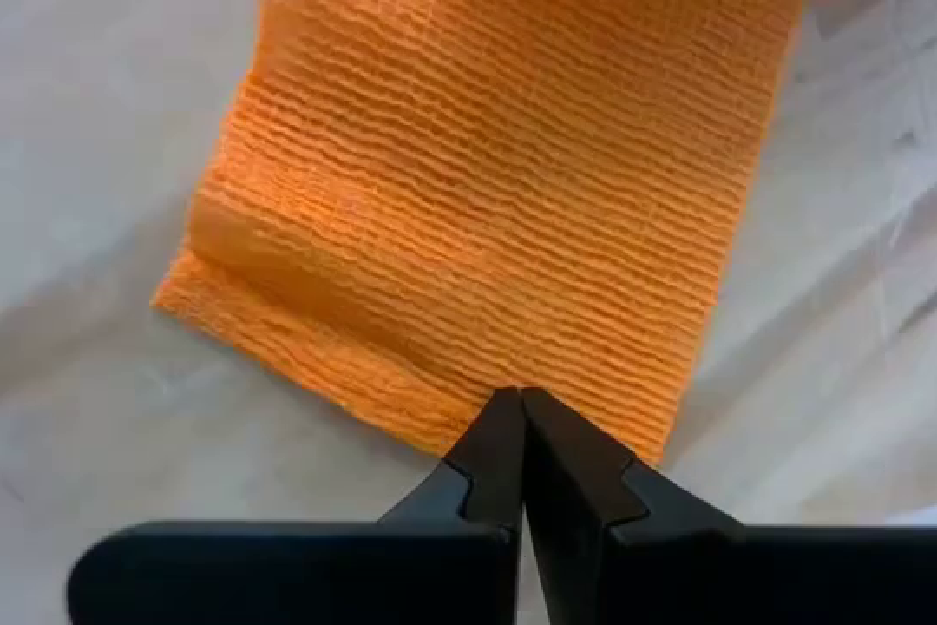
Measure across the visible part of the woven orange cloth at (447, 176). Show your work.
Real span ≈ 10.1 cm
Opposite edges: (229, 112), (725, 259)
Apparent span = √((725 − 229)² + (259 − 112)²) = 517 px
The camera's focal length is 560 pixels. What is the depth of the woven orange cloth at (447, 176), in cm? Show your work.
Depth = focal length × real span / apparent span = 560 × 10.1 / 517 = 10.9 cm
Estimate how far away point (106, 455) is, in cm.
9.7
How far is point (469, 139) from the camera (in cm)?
10.4
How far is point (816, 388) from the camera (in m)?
0.134
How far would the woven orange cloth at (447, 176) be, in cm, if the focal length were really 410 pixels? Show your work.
Depth = focal length × real span / apparent span = 410 × 10.1 / 517 = 8.0 cm
